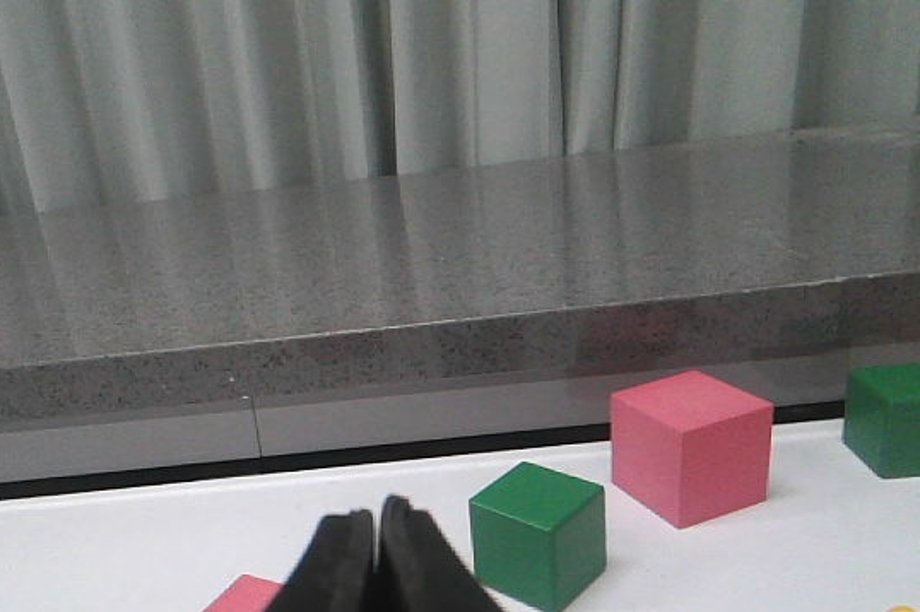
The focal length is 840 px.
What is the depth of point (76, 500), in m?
0.567
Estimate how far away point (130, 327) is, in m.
0.594
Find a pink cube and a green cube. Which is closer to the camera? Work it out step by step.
Pink cube: at (690, 435), depth ≈ 44.0 cm
Green cube: at (537, 517), depth ≈ 39.7 cm
Depths: 39.7 < 44.0
Answer: green cube
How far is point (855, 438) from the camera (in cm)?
50.3
